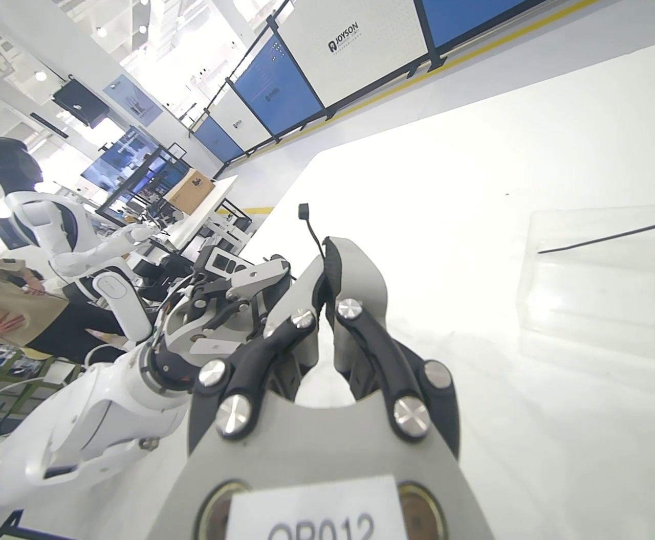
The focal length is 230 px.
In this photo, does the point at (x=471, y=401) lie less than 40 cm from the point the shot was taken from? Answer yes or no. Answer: Yes.
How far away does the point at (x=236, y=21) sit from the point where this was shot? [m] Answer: 3.333 m.
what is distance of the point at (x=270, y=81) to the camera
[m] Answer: 2.696 m.
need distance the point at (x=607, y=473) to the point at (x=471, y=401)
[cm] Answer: 7.5 cm.
